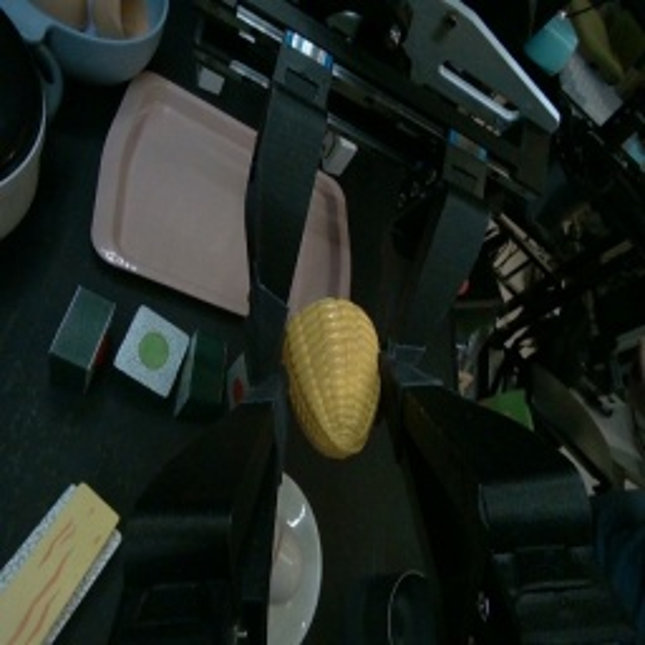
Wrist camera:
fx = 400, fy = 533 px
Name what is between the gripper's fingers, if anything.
a yellow toy corn cob
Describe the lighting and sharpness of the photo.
The photo is dimly lit and somewhat soft and grainy.
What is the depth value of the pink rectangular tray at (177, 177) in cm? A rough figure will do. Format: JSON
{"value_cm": 32}
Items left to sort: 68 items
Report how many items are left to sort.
68 items
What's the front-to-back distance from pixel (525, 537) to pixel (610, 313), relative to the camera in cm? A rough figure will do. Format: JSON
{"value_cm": 212}
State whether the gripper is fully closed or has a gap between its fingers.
open, with a gap between the fingers
